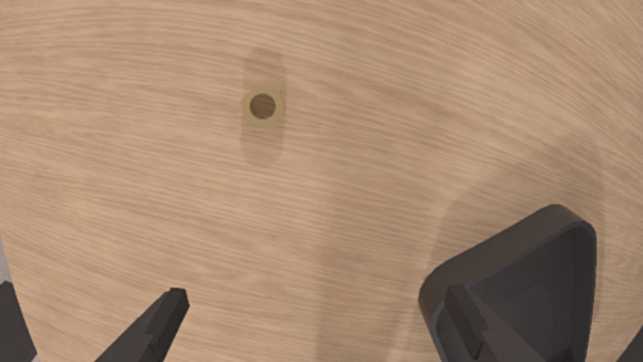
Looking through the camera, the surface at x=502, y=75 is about 0.215 m away.
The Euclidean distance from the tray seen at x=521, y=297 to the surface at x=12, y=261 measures 0.558 m.
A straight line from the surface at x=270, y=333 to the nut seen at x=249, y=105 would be 0.204 m long.
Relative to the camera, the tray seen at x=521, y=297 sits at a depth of 0.280 m.
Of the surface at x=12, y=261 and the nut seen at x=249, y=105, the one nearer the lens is the nut seen at x=249, y=105.
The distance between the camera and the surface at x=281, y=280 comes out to 0.263 m.
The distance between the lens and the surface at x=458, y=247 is 0.260 m.
